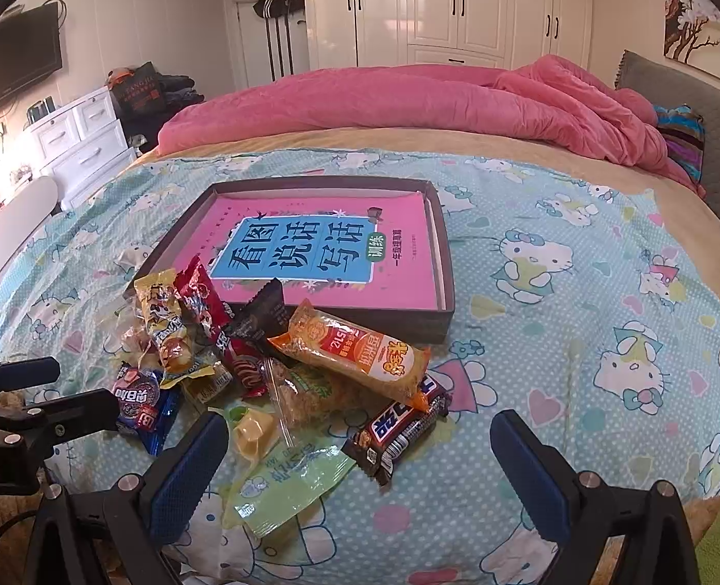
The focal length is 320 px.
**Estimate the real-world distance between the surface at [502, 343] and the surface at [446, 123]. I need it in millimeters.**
608 millimeters

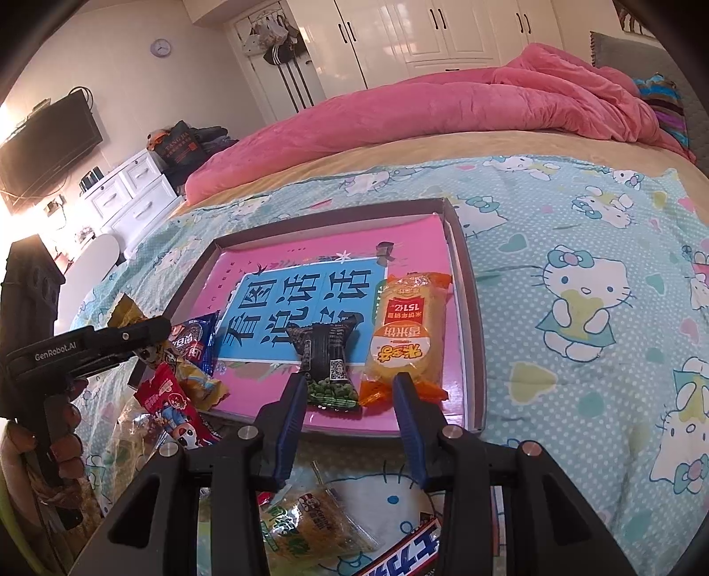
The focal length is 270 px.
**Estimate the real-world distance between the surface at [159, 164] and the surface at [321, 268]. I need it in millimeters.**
1955 millimeters

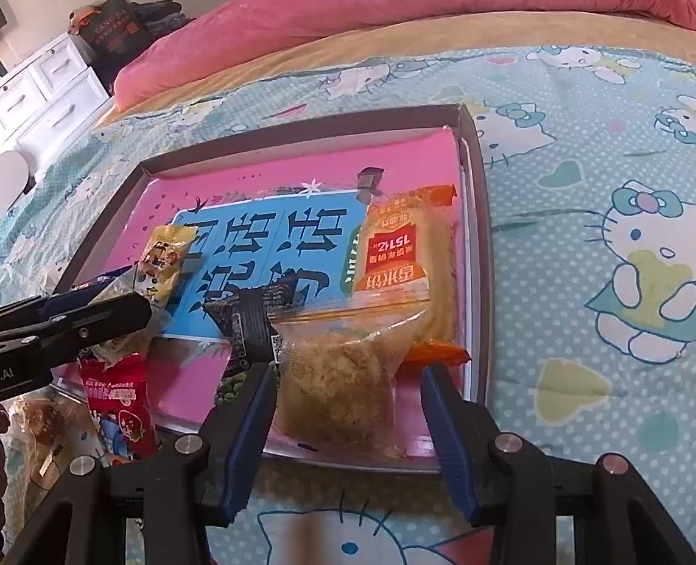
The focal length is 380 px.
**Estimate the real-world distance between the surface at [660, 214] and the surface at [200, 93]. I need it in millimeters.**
572 millimeters

